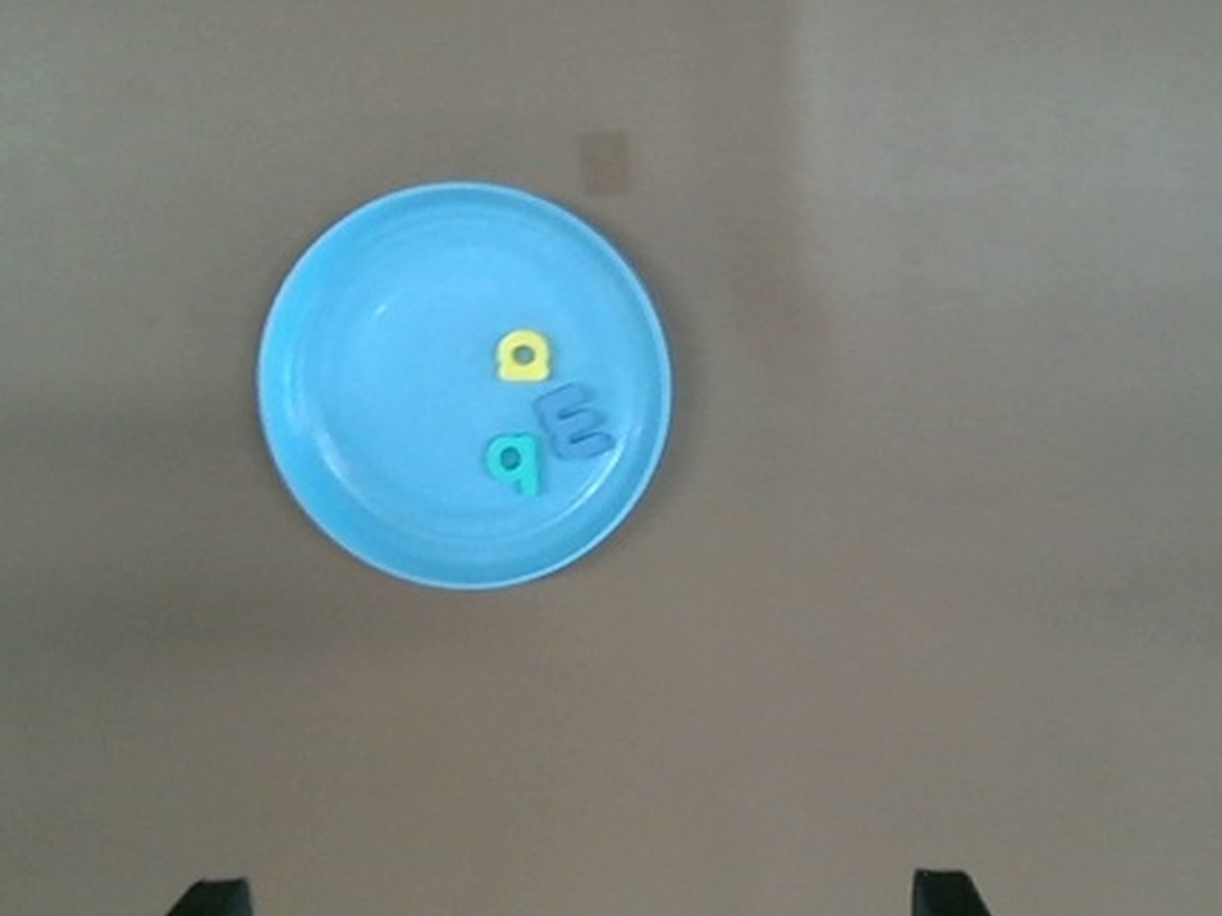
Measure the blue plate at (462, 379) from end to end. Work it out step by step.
True size ≈ 19.7 cm
Edge pixels: (318, 239), (609, 531)
Size in pixels = sqrt((609 - 318)^2 + (531 - 239)^2) = 412 px
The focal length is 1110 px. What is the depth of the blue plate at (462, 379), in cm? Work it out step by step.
Depth = focal length * true size / size in pixels = 1110 * 19.7 / 412 = 53.1 cm
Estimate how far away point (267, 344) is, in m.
0.525
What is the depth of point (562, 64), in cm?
53.2
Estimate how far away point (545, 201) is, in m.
0.519
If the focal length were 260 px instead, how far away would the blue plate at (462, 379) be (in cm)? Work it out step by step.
Depth = focal length * true size / size in pixels = 260 * 19.7 / 412 = 12.4 cm
